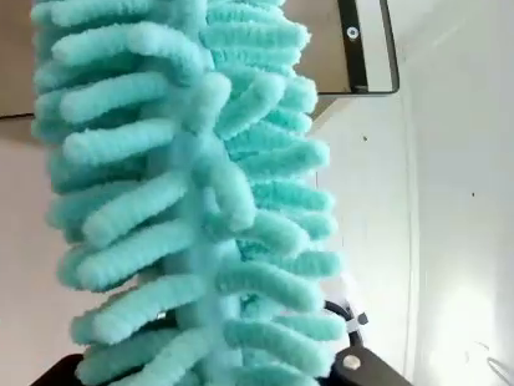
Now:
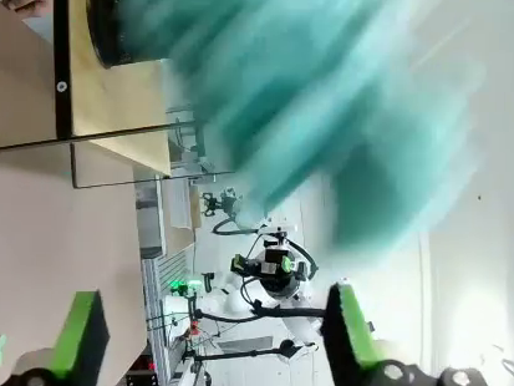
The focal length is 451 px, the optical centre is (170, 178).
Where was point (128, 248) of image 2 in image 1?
hidden
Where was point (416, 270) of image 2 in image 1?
[405, 264]
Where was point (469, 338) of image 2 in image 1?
[455, 334]
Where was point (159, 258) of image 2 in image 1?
hidden
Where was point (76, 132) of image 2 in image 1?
hidden
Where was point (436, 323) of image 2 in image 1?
[422, 317]
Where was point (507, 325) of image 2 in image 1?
[493, 324]
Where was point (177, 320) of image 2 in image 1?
hidden
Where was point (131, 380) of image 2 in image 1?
hidden
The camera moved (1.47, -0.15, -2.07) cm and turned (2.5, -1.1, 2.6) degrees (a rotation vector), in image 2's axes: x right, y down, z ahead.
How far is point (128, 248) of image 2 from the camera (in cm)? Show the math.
Same point in image 1: hidden, so can't triangulate
Depth by eye ~ 101.6 cm
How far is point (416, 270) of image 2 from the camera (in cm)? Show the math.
Same point in image 1: (405, 264)
Lens distortion: too large to triangulate
Depth by eye ~ 383.7 cm
